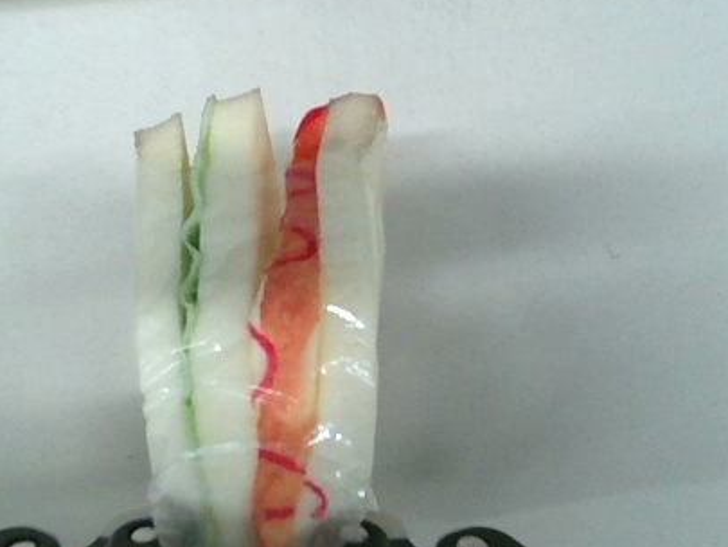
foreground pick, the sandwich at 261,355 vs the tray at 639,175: The sandwich
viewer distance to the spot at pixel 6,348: 9 in
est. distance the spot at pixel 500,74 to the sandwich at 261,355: 6 in
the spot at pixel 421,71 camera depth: 9 in
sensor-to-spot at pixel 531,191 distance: 9 in
